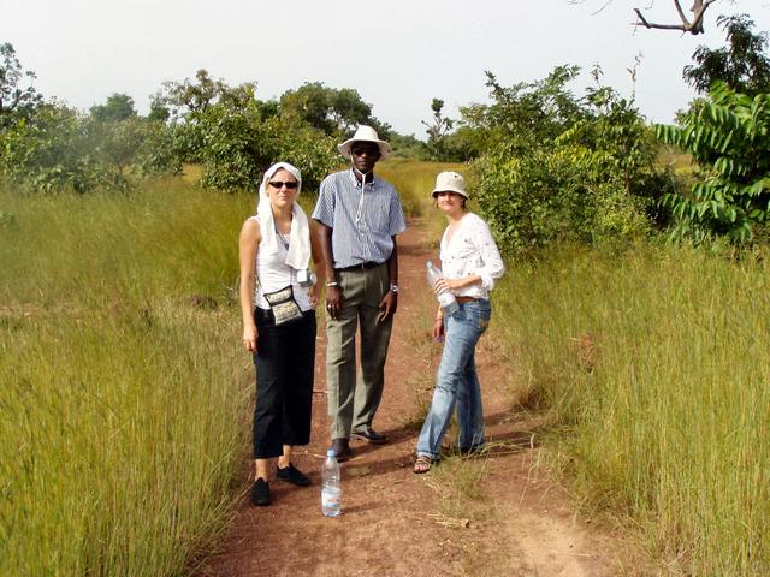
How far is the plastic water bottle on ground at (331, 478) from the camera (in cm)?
443.4
